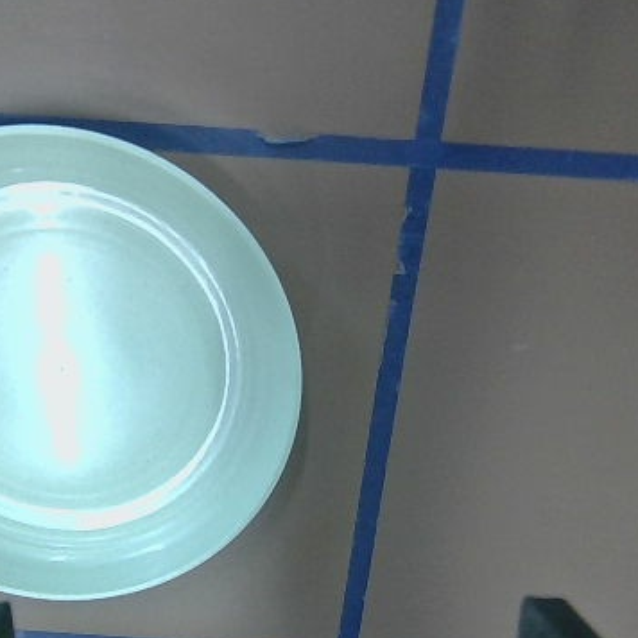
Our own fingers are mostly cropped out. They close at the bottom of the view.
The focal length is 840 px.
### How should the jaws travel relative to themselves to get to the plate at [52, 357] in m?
You'd move 0.078 m to the left, 0.024 m up and 0.194 m forward.

